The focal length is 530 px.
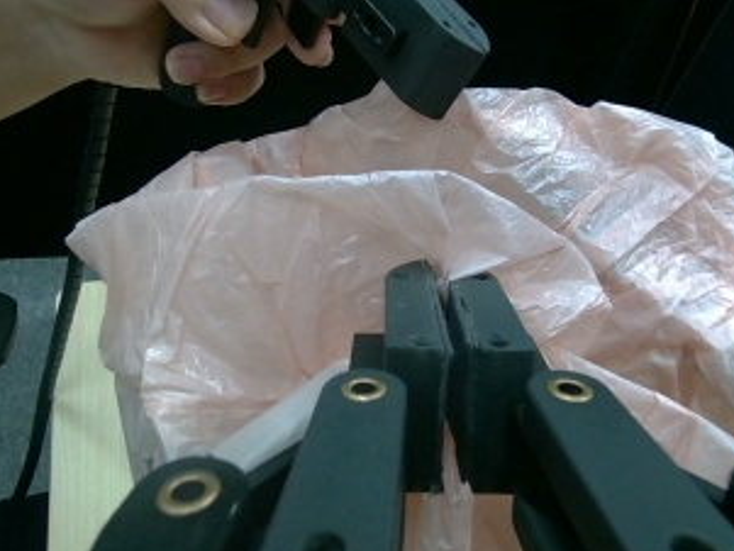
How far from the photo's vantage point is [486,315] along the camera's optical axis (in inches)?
3.31

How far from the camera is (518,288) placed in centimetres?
11.3

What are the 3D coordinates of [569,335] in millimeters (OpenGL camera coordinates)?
(45, -13, -117)

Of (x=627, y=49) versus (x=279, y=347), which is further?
(x=627, y=49)

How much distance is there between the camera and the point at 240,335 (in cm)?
13.3

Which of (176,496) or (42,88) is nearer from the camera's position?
(176,496)

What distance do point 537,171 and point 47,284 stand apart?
155.5cm

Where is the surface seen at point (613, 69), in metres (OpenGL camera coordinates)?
(0.696, 0.582, -1.453)

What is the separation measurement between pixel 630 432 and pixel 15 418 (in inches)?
51.46

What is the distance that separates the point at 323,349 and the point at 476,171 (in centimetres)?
5.9

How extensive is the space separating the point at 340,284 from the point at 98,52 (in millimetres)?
168

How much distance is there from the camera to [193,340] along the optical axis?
0.135 m

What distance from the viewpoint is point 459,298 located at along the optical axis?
0.091m

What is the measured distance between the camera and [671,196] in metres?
0.133

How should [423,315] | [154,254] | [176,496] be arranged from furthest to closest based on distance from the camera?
[154,254] → [423,315] → [176,496]

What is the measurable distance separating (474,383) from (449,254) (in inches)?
1.50

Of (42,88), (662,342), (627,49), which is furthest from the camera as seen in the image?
(627,49)

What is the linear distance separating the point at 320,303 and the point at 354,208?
2.5 centimetres

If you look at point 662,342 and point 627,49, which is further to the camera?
point 627,49

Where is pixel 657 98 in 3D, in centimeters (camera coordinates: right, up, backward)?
(86.1, 52.5, -152.1)

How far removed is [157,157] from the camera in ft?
4.201

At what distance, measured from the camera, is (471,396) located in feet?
0.249

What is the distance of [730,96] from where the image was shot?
140.5cm
